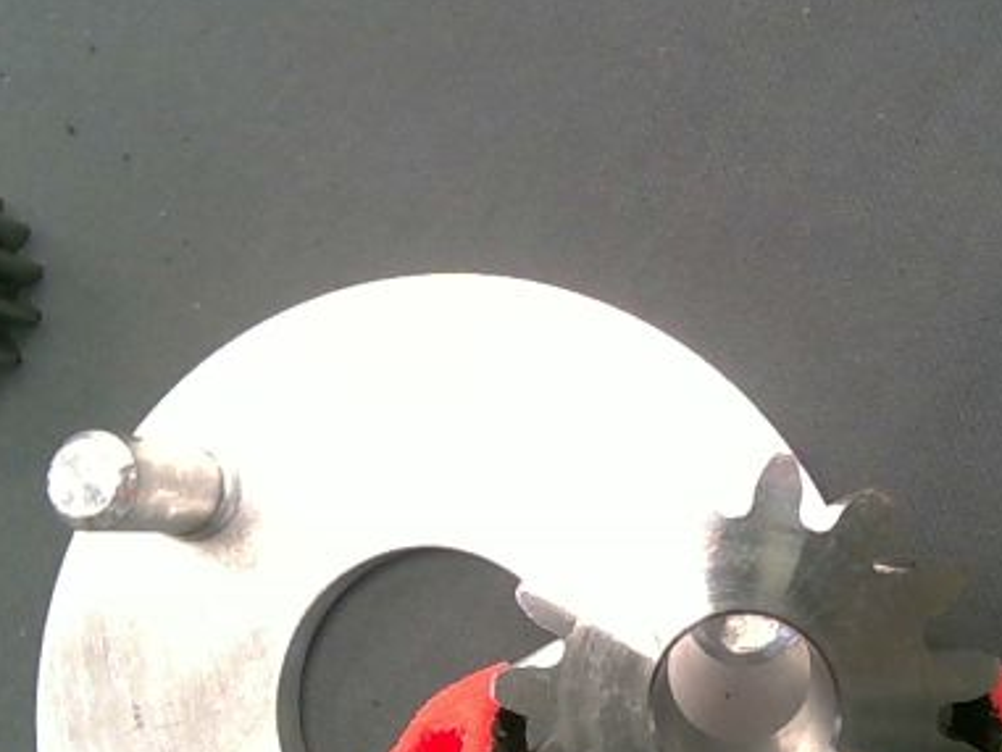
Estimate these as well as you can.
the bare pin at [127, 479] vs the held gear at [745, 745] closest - The held gear
